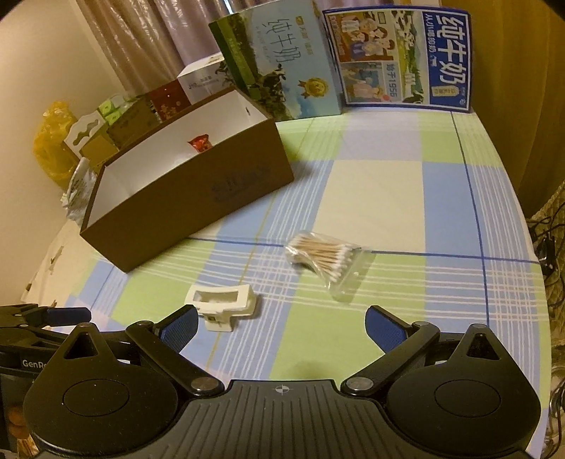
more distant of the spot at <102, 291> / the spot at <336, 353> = spot at <102, 291>
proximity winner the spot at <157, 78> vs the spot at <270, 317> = spot at <270, 317>
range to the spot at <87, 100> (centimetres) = 127.8
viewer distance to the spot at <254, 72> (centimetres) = 45.3
